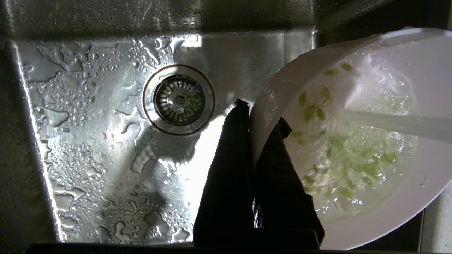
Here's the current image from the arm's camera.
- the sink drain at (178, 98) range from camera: 0.398 meters
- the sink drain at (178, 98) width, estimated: 0.120 meters
